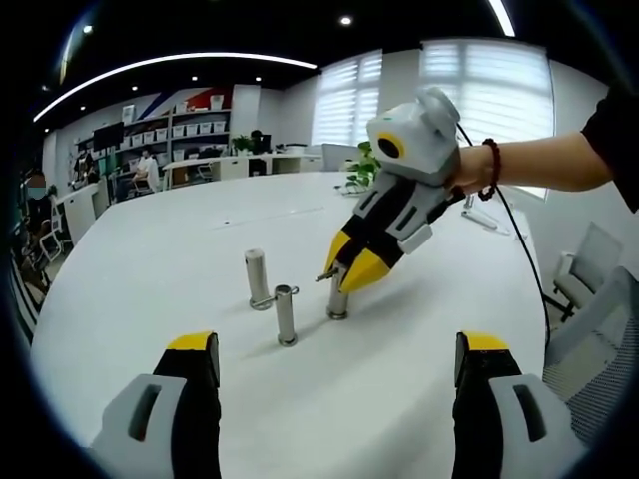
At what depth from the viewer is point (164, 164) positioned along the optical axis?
3.51 metres

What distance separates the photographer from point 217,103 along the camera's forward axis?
3.87 meters

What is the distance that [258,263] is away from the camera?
0.20 meters

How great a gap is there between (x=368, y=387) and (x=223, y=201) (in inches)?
24.13

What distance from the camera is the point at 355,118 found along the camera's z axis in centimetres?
331.7

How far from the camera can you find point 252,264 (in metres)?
0.19

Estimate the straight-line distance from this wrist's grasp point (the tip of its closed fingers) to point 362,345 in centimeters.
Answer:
8.4

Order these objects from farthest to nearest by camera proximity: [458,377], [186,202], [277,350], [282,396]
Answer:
[186,202] → [277,350] → [282,396] → [458,377]

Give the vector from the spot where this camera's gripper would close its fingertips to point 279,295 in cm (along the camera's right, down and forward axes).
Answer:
(-4.3, -1.8, 3.7)

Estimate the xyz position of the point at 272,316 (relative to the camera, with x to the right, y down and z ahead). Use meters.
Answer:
(-0.063, 0.079, 0.208)

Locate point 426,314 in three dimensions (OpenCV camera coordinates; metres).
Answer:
(0.114, 0.087, 0.226)

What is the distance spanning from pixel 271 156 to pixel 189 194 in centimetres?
280.8

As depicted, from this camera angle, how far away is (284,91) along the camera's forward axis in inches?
195.47

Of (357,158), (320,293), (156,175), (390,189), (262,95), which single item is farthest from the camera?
(262,95)

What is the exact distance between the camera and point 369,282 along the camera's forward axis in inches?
7.26

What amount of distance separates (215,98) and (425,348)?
6006 millimetres

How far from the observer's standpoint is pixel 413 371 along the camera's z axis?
15.5 cm

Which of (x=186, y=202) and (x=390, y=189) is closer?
(x=390, y=189)

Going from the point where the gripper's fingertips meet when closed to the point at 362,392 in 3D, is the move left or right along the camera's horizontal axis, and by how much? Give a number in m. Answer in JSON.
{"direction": "right", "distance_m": 0.022}

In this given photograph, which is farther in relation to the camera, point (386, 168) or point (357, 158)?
point (357, 158)

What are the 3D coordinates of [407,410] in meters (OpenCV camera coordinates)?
(0.060, 0.133, 0.120)

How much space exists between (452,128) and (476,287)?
0.854 feet

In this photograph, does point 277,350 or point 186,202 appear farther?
point 186,202

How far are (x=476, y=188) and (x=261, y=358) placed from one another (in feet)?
0.91

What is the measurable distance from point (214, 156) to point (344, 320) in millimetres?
3888

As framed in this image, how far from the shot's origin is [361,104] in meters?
3.13

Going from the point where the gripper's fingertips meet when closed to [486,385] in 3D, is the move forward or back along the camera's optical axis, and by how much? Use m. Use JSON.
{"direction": "back", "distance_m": 0.065}
